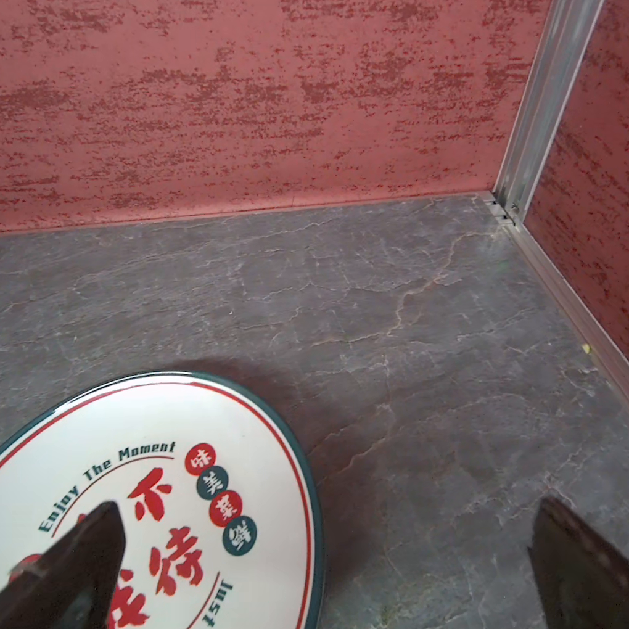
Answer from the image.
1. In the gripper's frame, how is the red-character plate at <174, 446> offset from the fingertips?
9.1 centimetres left, then 11.4 centimetres down, then 13.4 centimetres forward
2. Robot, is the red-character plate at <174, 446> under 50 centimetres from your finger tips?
yes
